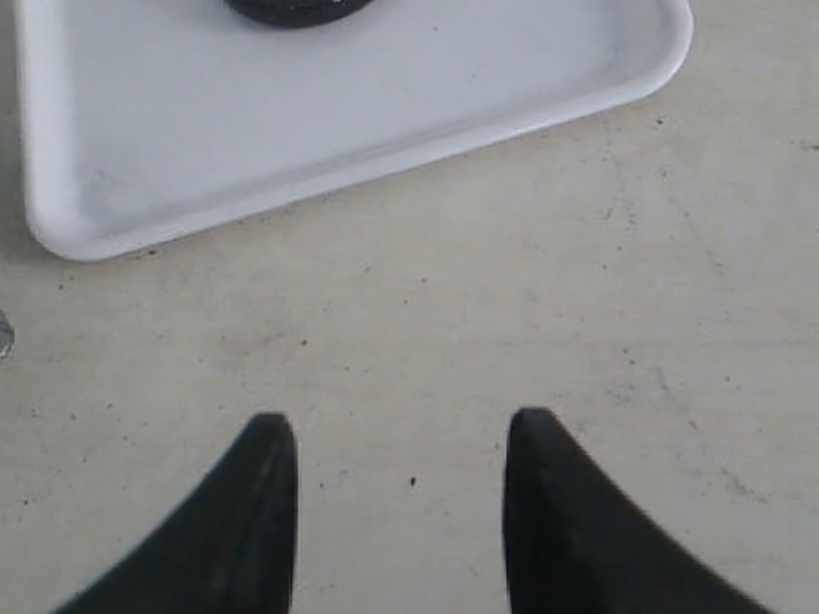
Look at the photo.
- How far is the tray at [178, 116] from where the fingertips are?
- 27.4 cm
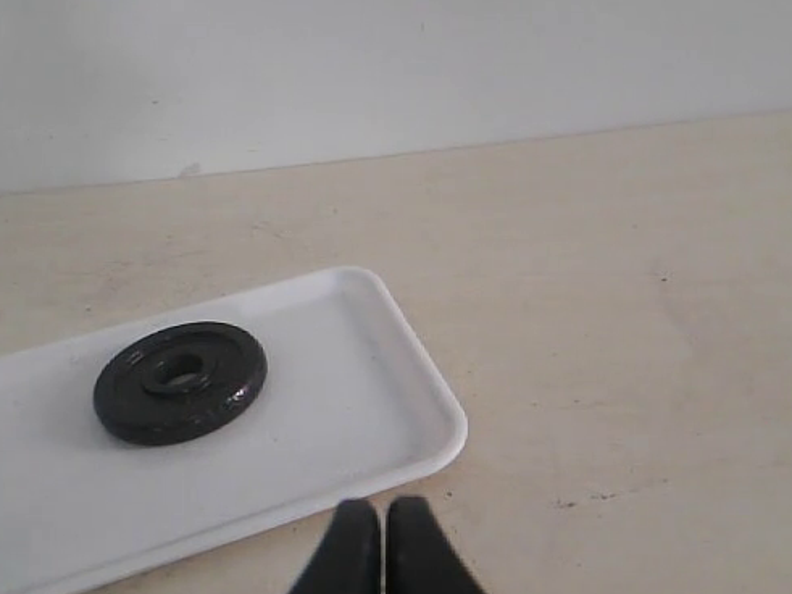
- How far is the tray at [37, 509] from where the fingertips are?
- 31.5 cm
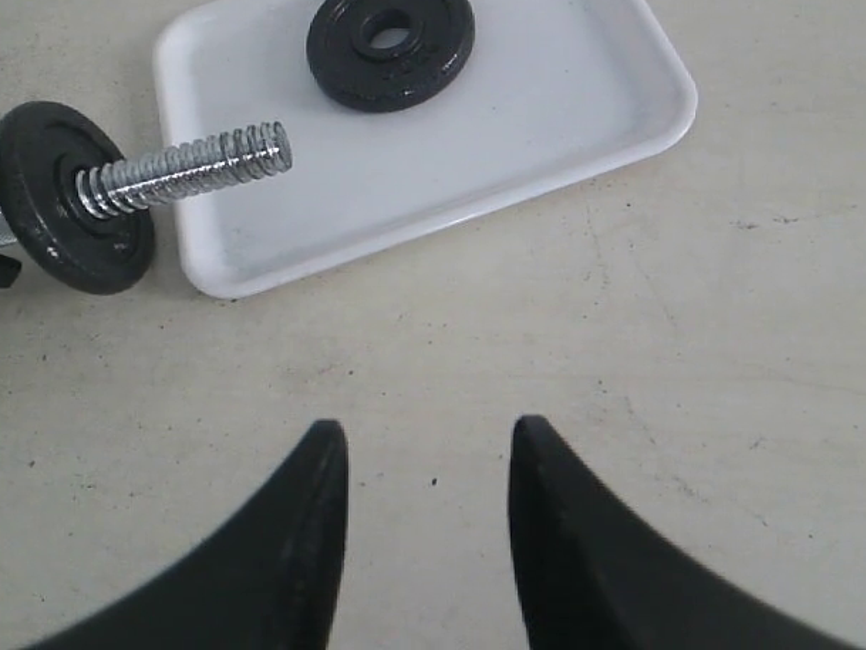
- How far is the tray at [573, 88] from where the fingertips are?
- 27.9 cm
